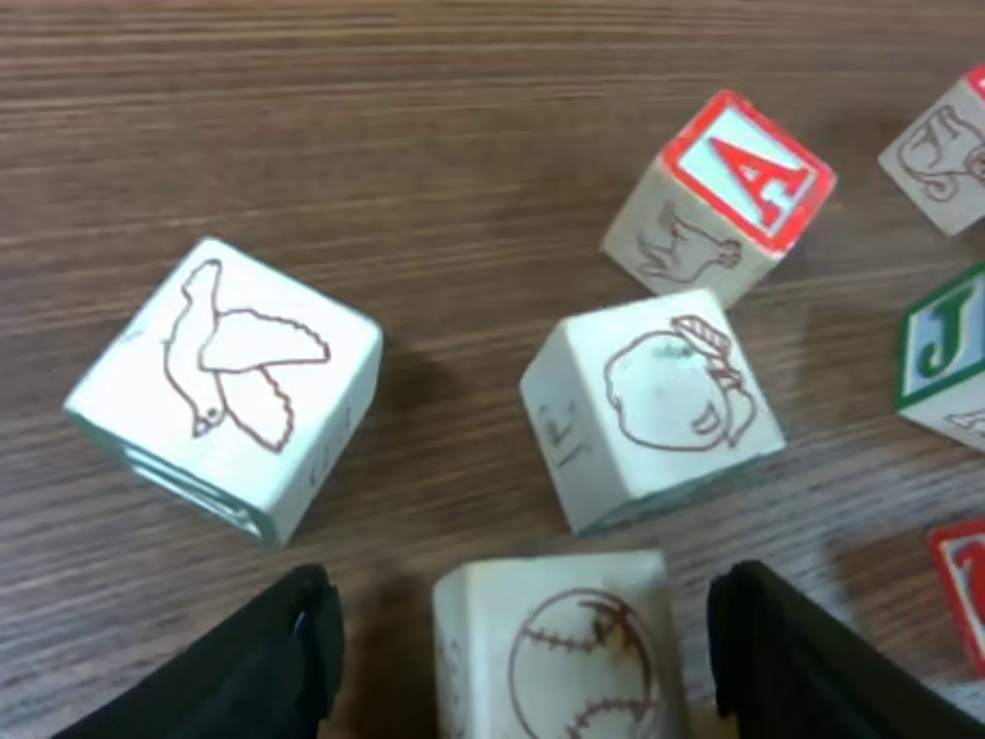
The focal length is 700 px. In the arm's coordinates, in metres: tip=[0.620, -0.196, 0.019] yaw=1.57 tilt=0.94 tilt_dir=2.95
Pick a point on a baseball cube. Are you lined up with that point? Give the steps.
Baseball cube: at (555, 651)
Spot straight below the gripper: (528, 601)
Offset right in the image ≈ 0.003 m
Offset up in the image ≈ -0.007 m
Image right, in the arm's axes = (cos(yaw), sin(yaw)) = (cos(1.57), sin(1.57)) = (0.001, 1.000)
Image up, in the arm's axes = (-sin(yaw), cos(yaw)) = (-1.000, 0.001)
Move = offset right × image right + offset up × image up = 0.003 × (0.001, 1.000) + (-0.007) × (-1.000, 0.001) = (0.007, 0.003) m
Target = tip + move = (0.620, -0.196) + (0.007, 0.003) = (0.627, -0.193) m
Distance to move = √(0.007² + 0.003²) = 0.008 m
Lined up (within 0.02 m)? 0.008 < 0.02, so yes
